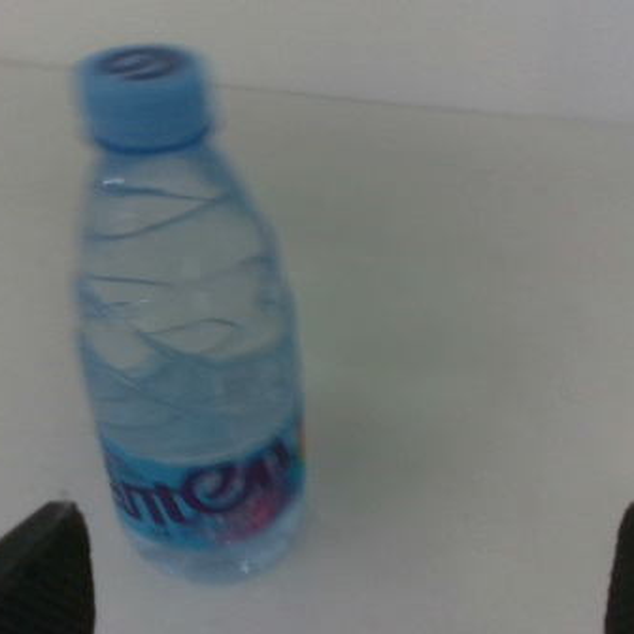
| the bottle located at x=193, y=321 separation from fingertips | 11.1 cm |
